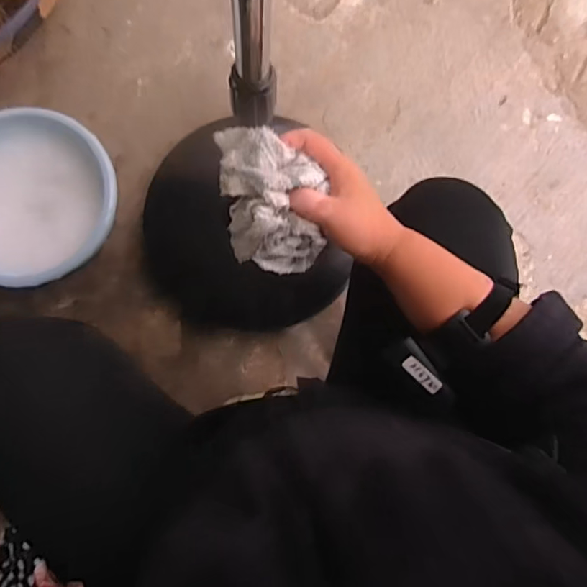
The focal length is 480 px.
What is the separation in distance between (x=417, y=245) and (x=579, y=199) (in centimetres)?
74.3

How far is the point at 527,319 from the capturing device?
0.382 meters

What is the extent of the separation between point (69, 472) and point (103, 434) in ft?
0.157

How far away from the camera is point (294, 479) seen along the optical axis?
0.955ft

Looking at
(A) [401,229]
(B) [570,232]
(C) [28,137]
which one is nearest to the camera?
(A) [401,229]

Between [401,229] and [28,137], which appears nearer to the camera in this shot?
[401,229]

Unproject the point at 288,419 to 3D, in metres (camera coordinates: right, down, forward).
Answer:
(-0.004, 0.104, 0.400)

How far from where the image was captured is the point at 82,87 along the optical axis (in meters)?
0.984

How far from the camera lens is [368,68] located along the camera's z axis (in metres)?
1.014

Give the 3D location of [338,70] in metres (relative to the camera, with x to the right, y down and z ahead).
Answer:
(0.094, -0.469, 1.012)

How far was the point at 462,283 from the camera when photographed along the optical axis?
1.362ft

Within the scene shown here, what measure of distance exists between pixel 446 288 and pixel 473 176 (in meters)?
0.670

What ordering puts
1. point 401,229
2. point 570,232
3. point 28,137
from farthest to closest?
point 570,232 > point 28,137 > point 401,229

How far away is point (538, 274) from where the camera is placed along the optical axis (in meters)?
0.959

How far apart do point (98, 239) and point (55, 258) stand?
0.092m

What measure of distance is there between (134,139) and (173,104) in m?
0.106

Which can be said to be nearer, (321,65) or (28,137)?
(28,137)

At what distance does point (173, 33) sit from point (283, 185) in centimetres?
79.4

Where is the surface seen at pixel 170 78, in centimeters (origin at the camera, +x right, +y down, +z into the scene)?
(-25.3, -44.3, 99.1)

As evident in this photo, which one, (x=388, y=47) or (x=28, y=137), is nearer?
(x=28, y=137)

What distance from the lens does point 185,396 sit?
3.005ft

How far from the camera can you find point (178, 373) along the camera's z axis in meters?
0.916

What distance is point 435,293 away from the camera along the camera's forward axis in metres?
0.417
